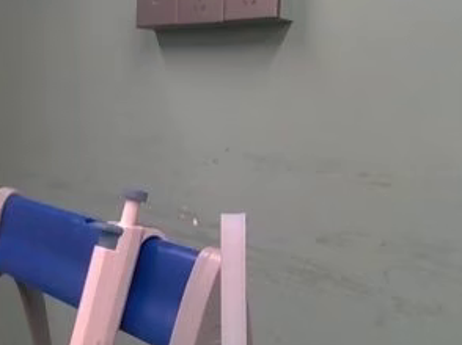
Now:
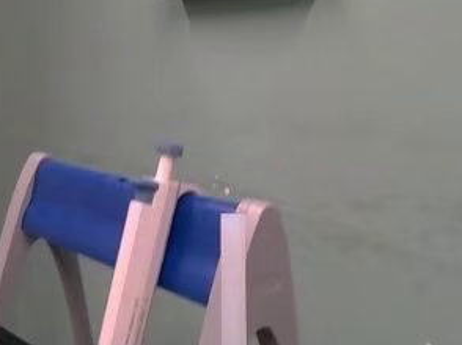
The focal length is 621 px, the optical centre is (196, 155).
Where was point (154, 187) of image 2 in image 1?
[118, 232]
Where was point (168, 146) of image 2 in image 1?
[134, 192]
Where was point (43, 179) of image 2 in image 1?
[10, 215]
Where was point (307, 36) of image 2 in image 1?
[275, 74]
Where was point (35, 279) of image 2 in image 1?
[1, 305]
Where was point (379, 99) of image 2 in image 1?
[344, 138]
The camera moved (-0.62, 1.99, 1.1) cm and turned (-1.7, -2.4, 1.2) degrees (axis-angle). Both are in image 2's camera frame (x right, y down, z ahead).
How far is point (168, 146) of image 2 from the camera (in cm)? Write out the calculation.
Same point in image 1: (134, 192)
Lens distortion: small
Corrected for the turn = (134, 192) rotated by (1.7, 2.4, -1.2) degrees = (161, 174)
Parallax in y = 174 - 146 = 28 px
Pixels from centre = 174 - 155 = 19 px
Depth = (focal length · move down - pixels from centre · move ahead) / parallax = (621 · 1.99 - 19 · 1.1) / 28 = (1235.79 - 20.9) / 28 = 1214.89 / 28 = 43.4 cm
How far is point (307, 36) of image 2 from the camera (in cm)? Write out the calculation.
Same point in image 1: (275, 74)
Lens distortion: small
Corrected for the turn = (275, 74) rotated by (1.7, 2.4, -1.2) degrees = (300, 53)
Parallax in y = 53 - 36 = 17 px
Pixels from centre = 53 - 155 = -102 px
Depth = (focal length · move down - pixels from centre · move ahead) / parallax = (621 · 1.99 - (-102) · 1.1) / 17 = (1235.79 - (-112.2)) / 17 = 1347.99 / 17 = 79.3 cm
